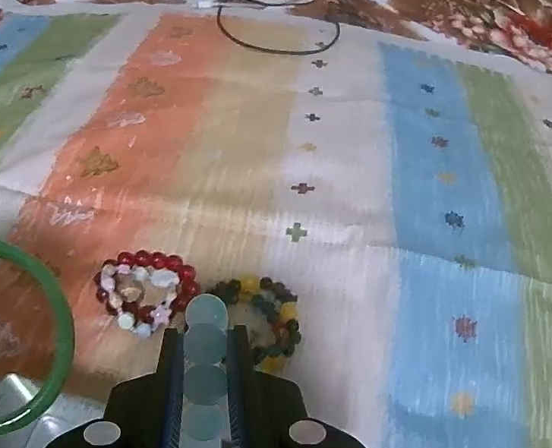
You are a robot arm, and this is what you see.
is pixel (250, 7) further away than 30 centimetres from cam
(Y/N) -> Y
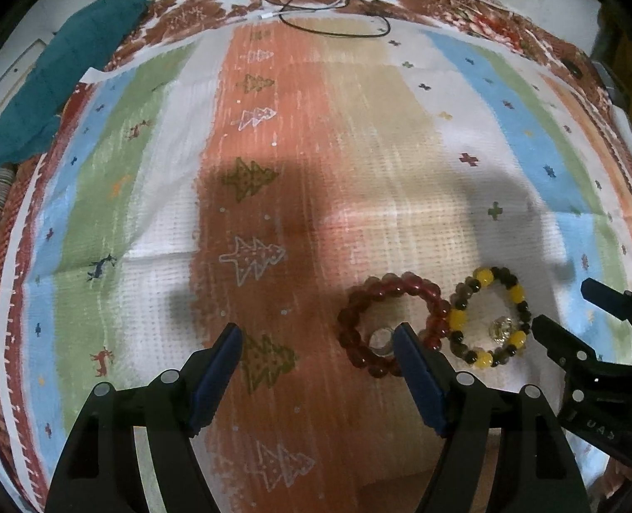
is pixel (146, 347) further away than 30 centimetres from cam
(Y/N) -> N
